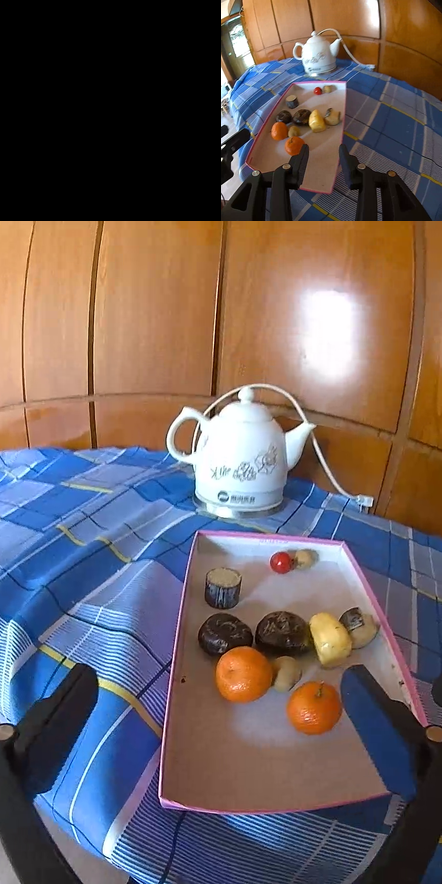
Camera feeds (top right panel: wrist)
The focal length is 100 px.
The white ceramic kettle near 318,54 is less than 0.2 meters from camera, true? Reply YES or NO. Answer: NO
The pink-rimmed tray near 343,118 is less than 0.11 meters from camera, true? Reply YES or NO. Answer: NO
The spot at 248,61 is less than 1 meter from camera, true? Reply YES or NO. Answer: NO
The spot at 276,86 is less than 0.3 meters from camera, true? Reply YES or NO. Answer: NO
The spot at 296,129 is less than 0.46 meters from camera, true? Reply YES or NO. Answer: YES
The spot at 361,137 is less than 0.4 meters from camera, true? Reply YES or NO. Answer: YES
